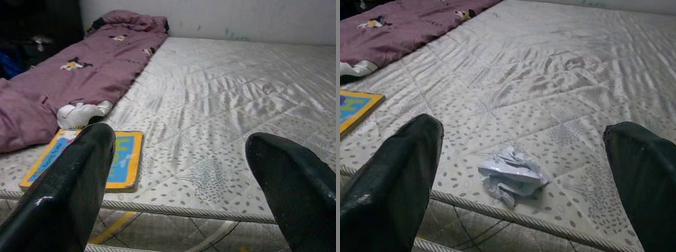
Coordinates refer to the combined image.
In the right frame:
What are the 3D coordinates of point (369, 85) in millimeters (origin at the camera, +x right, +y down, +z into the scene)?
(-323, -93, 568)

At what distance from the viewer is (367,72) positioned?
1.968 ft

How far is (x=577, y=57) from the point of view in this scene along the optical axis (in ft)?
2.416

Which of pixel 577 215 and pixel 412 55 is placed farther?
pixel 412 55

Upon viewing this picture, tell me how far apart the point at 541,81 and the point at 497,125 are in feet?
0.688

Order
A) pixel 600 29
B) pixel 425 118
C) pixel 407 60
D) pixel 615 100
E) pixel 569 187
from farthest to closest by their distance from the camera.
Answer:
pixel 600 29
pixel 407 60
pixel 615 100
pixel 569 187
pixel 425 118

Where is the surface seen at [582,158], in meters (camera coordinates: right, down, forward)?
(0.116, 0.051, 0.393)

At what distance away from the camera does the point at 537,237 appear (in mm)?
299

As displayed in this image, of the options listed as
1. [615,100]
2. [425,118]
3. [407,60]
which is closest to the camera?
[425,118]

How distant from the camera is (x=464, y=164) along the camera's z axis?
375 millimetres

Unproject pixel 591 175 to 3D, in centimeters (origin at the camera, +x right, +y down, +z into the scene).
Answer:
(12.2, 7.1, 36.7)

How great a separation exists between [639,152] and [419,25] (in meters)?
0.945

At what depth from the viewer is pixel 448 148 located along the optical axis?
1.318 feet

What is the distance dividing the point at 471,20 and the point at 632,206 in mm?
1082

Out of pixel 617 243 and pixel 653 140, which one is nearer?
pixel 653 140

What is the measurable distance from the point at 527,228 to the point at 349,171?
0.266 metres

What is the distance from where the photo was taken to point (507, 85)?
58.1 cm

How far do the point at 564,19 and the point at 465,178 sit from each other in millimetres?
967

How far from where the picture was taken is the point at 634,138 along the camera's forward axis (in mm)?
81

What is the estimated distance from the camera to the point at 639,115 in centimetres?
50.0

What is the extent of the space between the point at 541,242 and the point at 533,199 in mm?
53

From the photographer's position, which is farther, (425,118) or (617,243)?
(617,243)

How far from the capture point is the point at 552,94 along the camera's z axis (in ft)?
1.814
